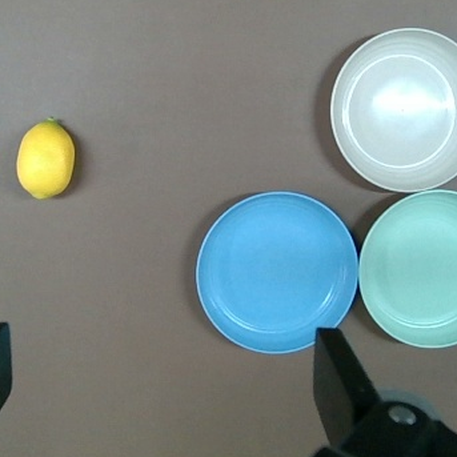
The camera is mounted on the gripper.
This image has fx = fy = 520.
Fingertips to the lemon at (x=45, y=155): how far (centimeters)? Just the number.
42.8
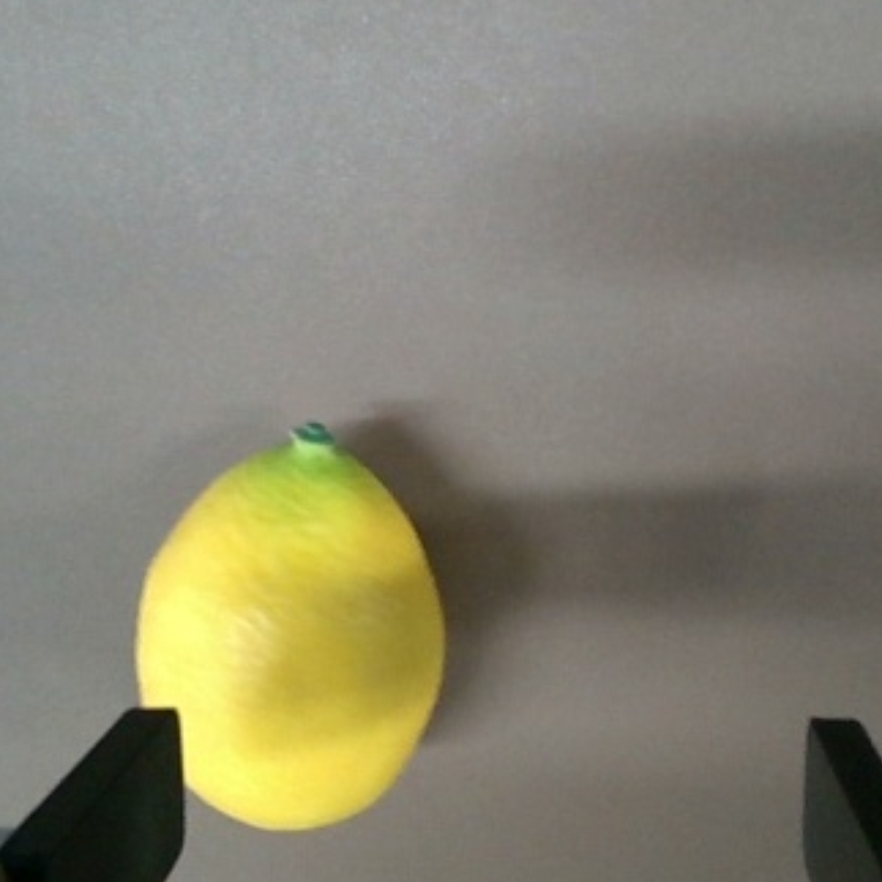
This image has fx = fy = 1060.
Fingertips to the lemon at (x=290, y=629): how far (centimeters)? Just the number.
5.5
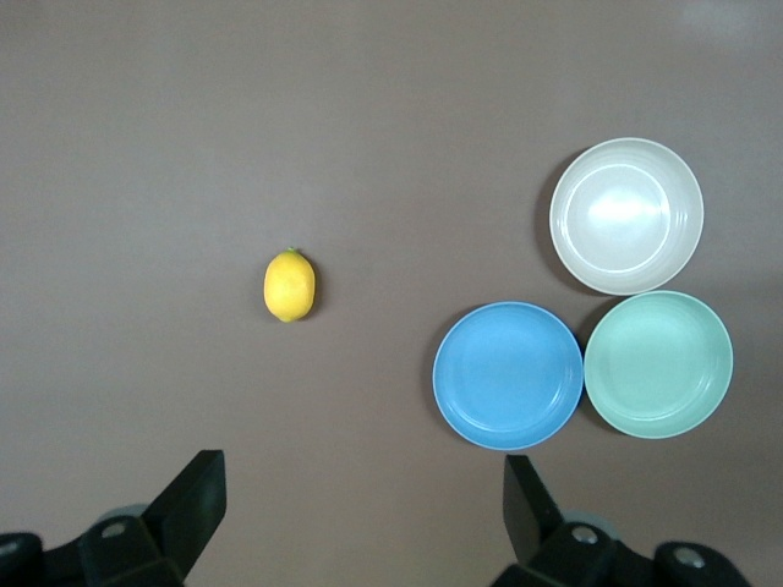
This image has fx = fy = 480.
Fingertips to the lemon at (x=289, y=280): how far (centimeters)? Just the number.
42.5
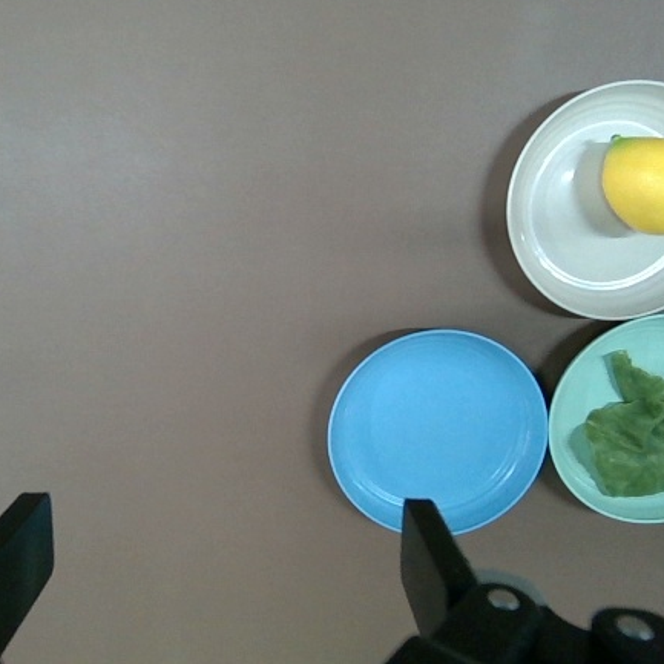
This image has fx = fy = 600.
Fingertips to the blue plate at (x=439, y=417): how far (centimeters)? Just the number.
42.3
